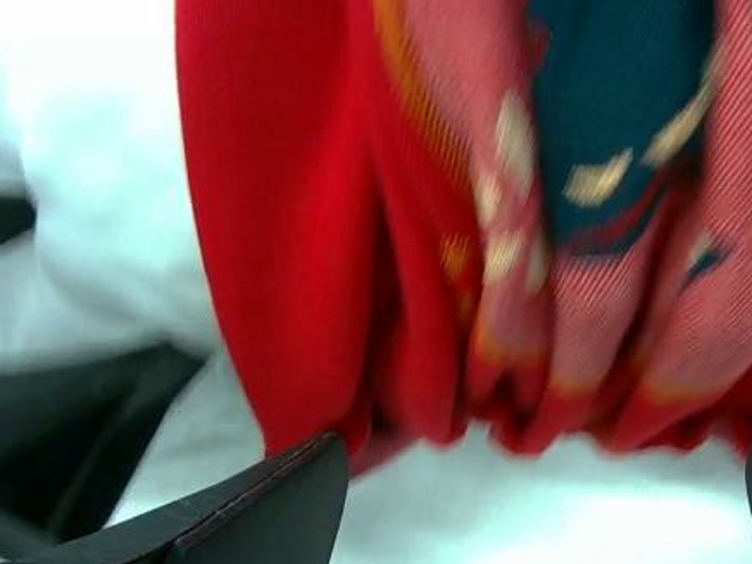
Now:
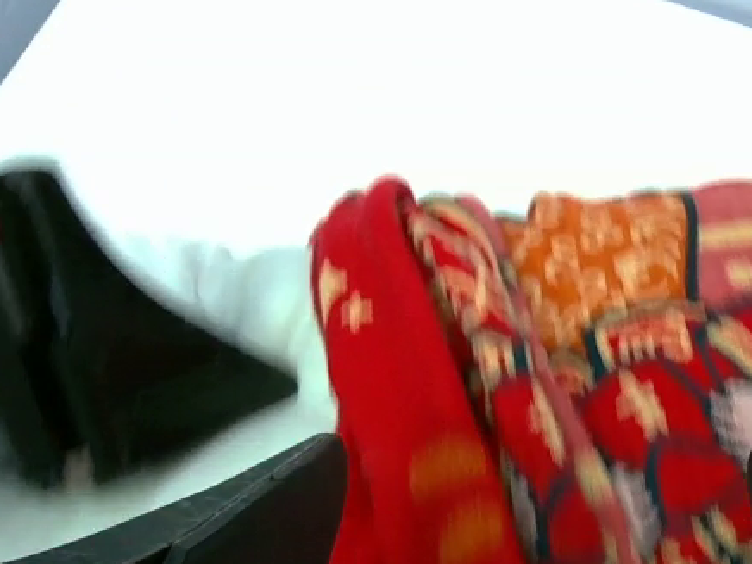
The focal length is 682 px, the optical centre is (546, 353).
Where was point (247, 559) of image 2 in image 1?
on the gripper
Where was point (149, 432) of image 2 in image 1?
moved
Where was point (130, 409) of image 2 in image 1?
moved
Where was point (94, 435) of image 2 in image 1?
moved
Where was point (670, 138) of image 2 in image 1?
out of view
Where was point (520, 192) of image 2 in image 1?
out of view
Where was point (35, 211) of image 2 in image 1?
moved
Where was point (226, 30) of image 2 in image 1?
out of view
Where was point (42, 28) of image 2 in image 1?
out of view
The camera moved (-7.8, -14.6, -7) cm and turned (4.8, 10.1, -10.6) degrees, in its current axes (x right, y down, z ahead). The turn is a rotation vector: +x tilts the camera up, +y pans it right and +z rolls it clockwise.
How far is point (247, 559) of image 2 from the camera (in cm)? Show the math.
Match in image 1: it moves with the camera, so can't triangulate
Estimated depth ~ 10.3 cm
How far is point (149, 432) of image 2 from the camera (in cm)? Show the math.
Match in image 1: it moved, so can't triangulate
Estimated depth ~ 22.6 cm
